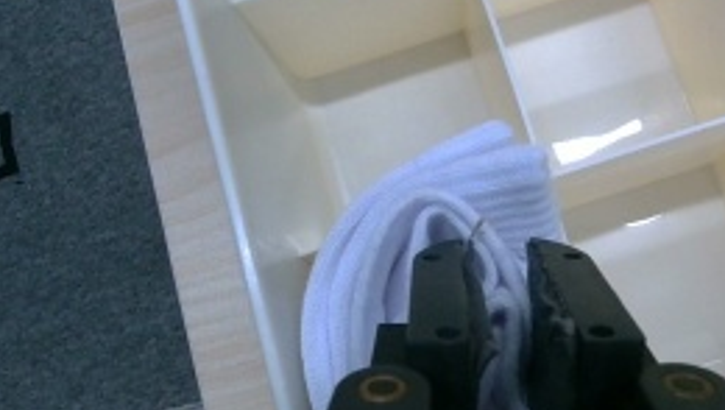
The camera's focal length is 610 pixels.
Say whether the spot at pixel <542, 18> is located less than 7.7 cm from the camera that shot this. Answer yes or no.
no
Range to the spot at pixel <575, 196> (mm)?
158 mm
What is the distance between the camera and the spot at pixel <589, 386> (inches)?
2.8 in
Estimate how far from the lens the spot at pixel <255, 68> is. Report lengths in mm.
155 mm
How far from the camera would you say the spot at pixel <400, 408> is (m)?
0.064 m
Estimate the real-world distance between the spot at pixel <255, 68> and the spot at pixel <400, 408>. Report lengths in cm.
11.0 cm
